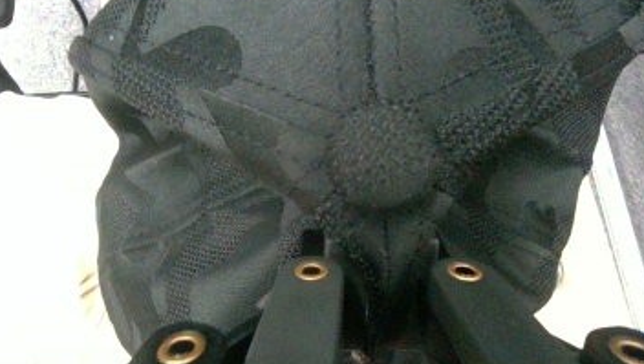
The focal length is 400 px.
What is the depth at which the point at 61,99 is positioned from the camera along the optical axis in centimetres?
49.5

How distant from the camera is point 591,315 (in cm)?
50.4

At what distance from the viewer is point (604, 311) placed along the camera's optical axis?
0.507 m

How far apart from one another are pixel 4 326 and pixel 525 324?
52.0 centimetres

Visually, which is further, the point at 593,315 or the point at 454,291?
the point at 593,315

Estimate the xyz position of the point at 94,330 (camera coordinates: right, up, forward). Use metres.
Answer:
(-0.247, -0.161, 0.426)

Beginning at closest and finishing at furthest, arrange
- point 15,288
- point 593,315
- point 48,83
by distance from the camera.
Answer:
point 15,288 < point 593,315 < point 48,83

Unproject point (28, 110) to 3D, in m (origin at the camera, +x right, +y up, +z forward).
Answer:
(-0.355, 0.086, 0.482)

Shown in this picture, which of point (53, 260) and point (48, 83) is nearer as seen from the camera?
point (53, 260)

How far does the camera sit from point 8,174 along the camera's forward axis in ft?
1.491

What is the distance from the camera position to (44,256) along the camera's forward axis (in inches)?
17.21

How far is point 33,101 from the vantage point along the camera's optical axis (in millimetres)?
489

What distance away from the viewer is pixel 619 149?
1.267 m

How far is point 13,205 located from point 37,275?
0.085 metres

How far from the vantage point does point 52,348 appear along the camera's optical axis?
0.414 metres

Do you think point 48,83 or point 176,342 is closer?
point 176,342

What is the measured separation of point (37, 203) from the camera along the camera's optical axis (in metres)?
0.451

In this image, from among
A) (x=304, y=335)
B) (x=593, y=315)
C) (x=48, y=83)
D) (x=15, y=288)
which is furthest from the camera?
(x=48, y=83)

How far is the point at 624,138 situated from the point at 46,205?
155.1 centimetres

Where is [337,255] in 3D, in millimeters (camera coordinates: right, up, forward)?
(3, -15, 82)

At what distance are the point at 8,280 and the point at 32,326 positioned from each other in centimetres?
5.6

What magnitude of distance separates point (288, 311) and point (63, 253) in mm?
476

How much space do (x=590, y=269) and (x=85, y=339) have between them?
620 millimetres
